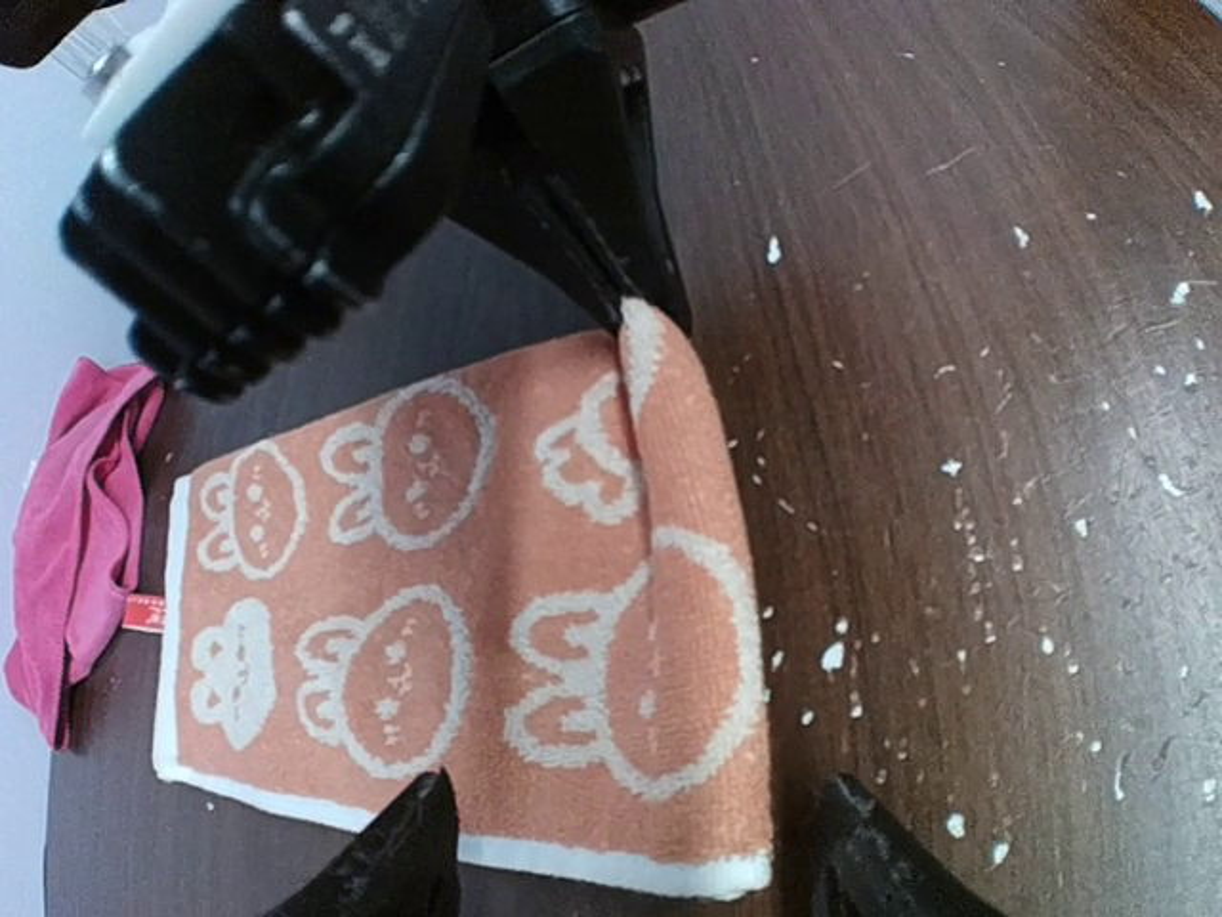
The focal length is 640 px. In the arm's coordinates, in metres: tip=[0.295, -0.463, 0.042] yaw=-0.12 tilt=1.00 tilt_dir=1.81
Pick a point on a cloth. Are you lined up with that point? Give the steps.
Cloth: pixel (482, 574)
Where the gripper would land if lowered vertically: (665, 808)
Gap right in the picture ~ -0.049 m
Gap up in the picture ~ 0.052 m
Picture right, in the arm's axes = (cos(yaw), sin(yaw)) = (cos(-0.12), sin(-0.12)) = (0.993, -0.120)
Picture up, in the arm's axes = (-sin(yaw), cos(yaw)) = (0.120, 0.993)
Move = gap right * picture right + gap up * picture up = -0.049 * (0.993, -0.120) + 0.052 * (0.120, 0.993) = (-0.042, 0.058) m
Goal = tip + move = (0.295, -0.463) + (-0.042, 0.058) = (0.253, -0.405) m
Distance to move = sqrt((-0.042)**2 + 0.058**2) = 0.072 m
Lined up (within 0.02 m)? 0.072 >= 0.02, so no
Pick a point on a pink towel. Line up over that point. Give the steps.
Pink towel: pixel (83, 511)
Where the gripper would land if lowered vertically: (665, 808)
Gap right in the picture ~ -0.381 m
Gap up in the picture ~ 0.123 m
Picture right, in the arm's axes = (cos(yaw), sin(yaw)) = (cos(-0.12), sin(-0.12)) = (0.993, -0.120)
Picture up, in the arm's axes = (-sin(yaw), cos(yaw)) = (0.120, 0.993)
Move = gap right * picture right + gap up * picture up = -0.381 * (0.993, -0.120) + 0.123 * (0.120, 0.993) = (-0.364, 0.168) m
Goal = tip + move = (0.295, -0.463) + (-0.364, 0.168) = (-0.069, -0.295) m
Distance to move = sqrt((-0.364)**2 + 0.168**2) = 0.401 m
Already lined up (within 0.02 m)? 0.401 >= 0.02, so no
